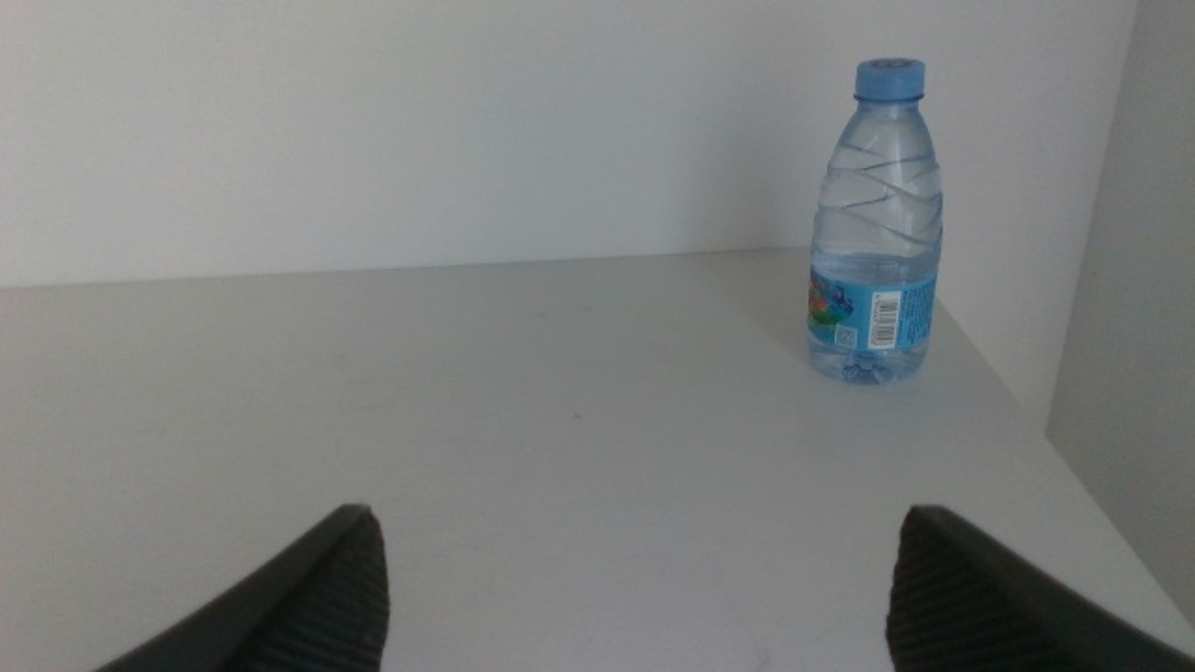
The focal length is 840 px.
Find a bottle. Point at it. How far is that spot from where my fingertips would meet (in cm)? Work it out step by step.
Where the fingertips would meet: at (644, 558), depth ≈ 11.9 cm
Bottle: at (878, 224), depth ≈ 42.3 cm
Forward = object depth - fingertip depth = 42.3 - 11.9 = 30.4 cm
Right of the fingertips ≈ 13.4 cm
Down from the fingertips ≈ -8.6 cm
Distance = sqrt(forward^2 + right^2 + down^2) = sqrt(30.4^2 + 13.4^2 + (-8.6)^2) = 34.3 cm
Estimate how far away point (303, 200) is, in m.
0.628
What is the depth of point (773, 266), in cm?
62.9
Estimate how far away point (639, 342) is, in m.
0.530
